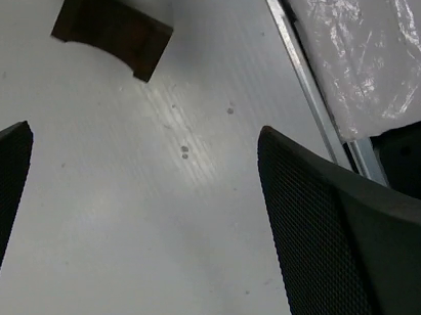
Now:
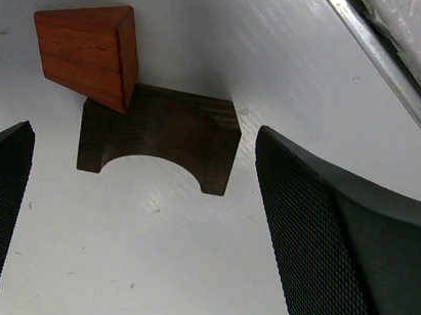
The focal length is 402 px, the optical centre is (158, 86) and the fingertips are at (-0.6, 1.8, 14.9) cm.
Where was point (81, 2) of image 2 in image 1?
out of view
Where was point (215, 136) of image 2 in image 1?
[151, 36]
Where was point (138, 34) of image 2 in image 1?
out of view
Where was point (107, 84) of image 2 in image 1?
out of view
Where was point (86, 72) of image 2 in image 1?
out of view
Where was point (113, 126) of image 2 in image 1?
[83, 13]
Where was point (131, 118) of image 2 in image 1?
[98, 15]
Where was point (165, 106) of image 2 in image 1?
[124, 16]
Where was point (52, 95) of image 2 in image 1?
out of view
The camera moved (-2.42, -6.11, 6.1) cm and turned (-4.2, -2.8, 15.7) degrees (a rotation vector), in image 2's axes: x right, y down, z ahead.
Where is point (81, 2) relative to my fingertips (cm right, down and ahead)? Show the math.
Same point in image 1: out of view, so can't triangulate
Estimated depth ≈ 16.4 cm
Right of the camera = (x − centre x) × depth ÷ focal length = (81 − 158) × 16.4 ÷ 402 = -3.1 cm
Down from the camera = (y − centre y) × depth ÷ focal length = (2 − 86) × 16.4 ÷ 402 = -3.4 cm
Offset = (right, down, depth) − fingertips = (-3.1, -3.4, 16.4) − (-0.6, 1.8, 14.9) = (-2.5, -5.2, 1.5) cm
Would closing now pinch that exact spot? no
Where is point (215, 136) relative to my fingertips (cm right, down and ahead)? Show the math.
Same point in image 1: (151, 36)
Lens distortion: small
Corrected for the turn = (151, 36) rotated by (4.2, 2.8, -15.7) degrees = (153, 7)
Disparity in y = 7 − 136 = -129 px
Pixels from centre = 7 − 86 = -79 px
Depth = (focal length × move down − pixels from centre × move ahead) ÷ disparity = (402 × (-6.11) − (-79) × 6.1) ÷ (-129) = (-2456.22 − (-481.9)) ÷ (-129) = -1974.32 ÷ (-129) = 15.3 cm
Right of the camera = (x − centre x) × depth ÷ focal length = (215 − 158) × 15.3 ÷ 402 = 2.2 cm
Down from the camera = (y − centre y) × depth ÷ focal length = (136 − 86) × 15.3 ÷ 402 = 1.9 cm
Offset = (right, down, depth) − fingertips = (2.2, 1.9, 15.3) − (-0.6, 1.8, 14.9) = (2.8, 0.1, 0.4) cm
Would closing now pinch that exact spot? maybe
